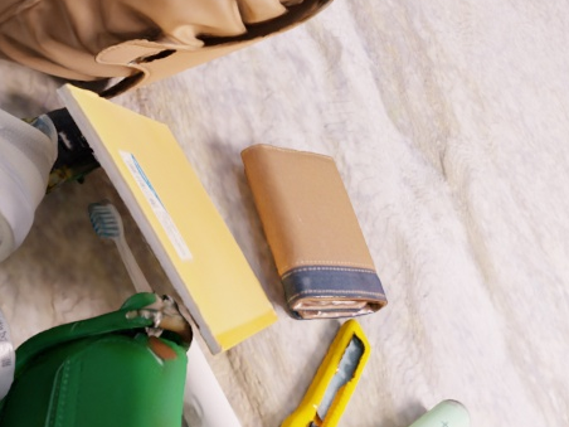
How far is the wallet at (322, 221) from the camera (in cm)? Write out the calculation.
Endpoints: (288, 148), (341, 317)
Physical size ≈ 11.6 cm
Apparent size = sqrt((341 - 288)^2 + (317 - 148)^2) = 177 px
Focal length ≈ 1160 px
Distance = focal length * physical size / apparent size = 1160 * 11.6 / 177 = 76.0 cm
